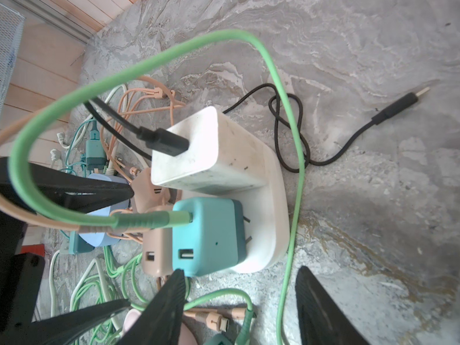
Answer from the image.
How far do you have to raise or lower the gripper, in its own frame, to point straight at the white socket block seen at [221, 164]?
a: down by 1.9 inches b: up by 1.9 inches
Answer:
b
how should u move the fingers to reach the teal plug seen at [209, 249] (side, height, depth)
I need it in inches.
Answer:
Left by 0.5 inches, up by 0.2 inches, forward by 0.5 inches
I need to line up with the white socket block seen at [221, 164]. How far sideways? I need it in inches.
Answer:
Left by 0.2 inches
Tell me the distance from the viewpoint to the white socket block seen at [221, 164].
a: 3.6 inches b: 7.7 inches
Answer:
a
